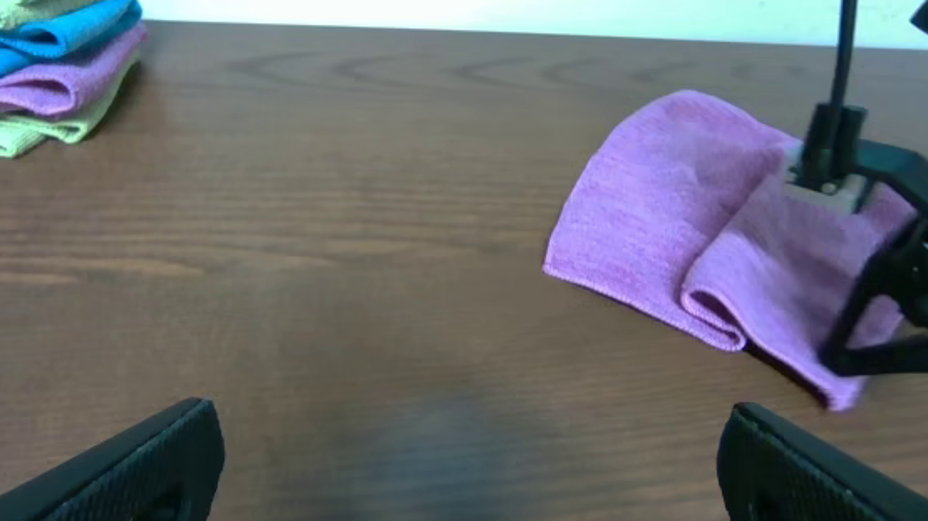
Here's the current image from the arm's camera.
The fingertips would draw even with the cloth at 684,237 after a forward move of 25.7 centimetres.
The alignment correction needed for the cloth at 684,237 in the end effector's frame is 14.6 centimetres to the right and 8.8 centimetres down.
